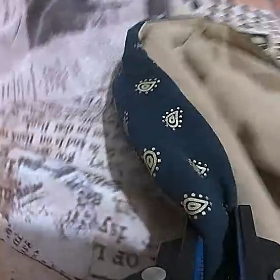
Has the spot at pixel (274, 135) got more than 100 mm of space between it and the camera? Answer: yes
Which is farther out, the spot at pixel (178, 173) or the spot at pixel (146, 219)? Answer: the spot at pixel (146, 219)
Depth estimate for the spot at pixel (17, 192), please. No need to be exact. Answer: 159 mm
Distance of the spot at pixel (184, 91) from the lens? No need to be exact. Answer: 160 mm
